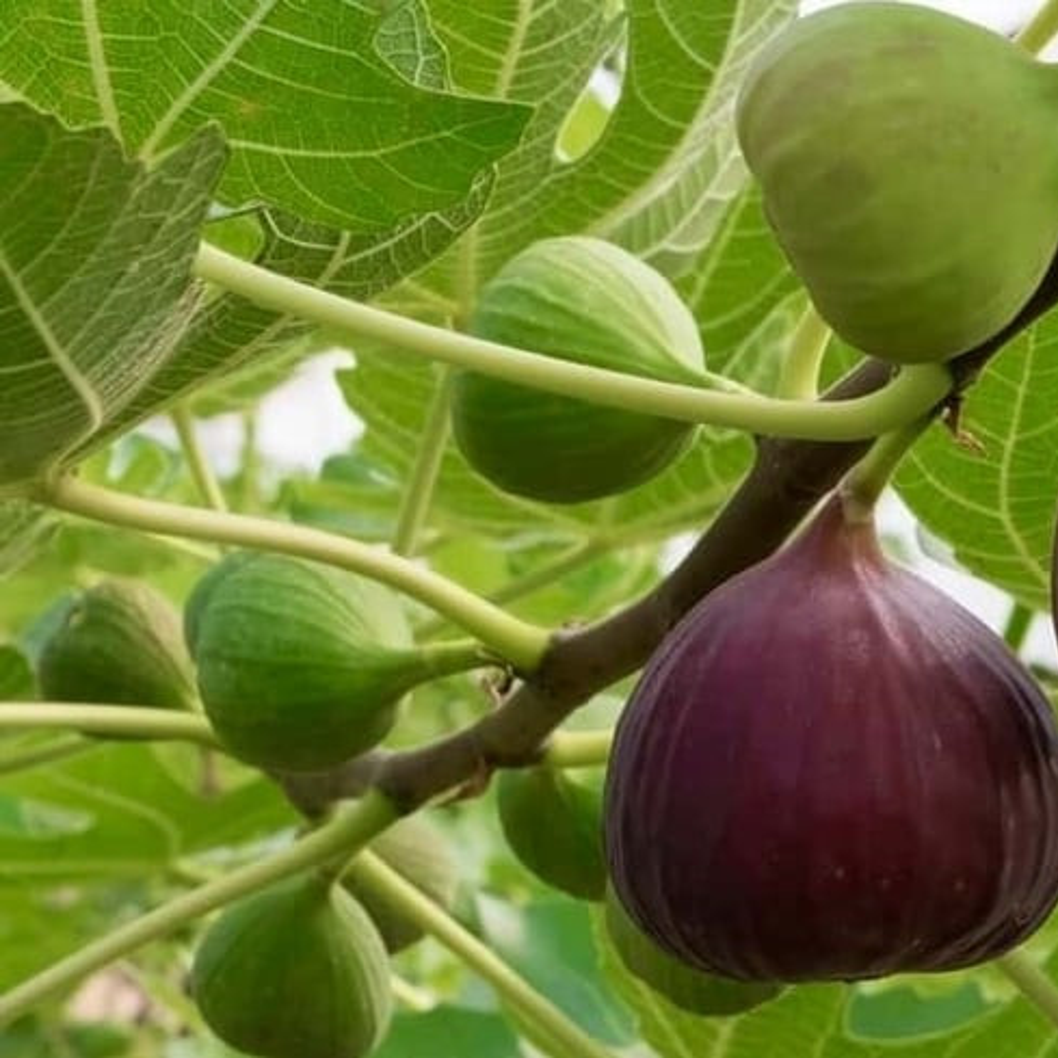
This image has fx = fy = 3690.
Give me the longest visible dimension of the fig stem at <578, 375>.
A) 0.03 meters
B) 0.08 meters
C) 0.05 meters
B)
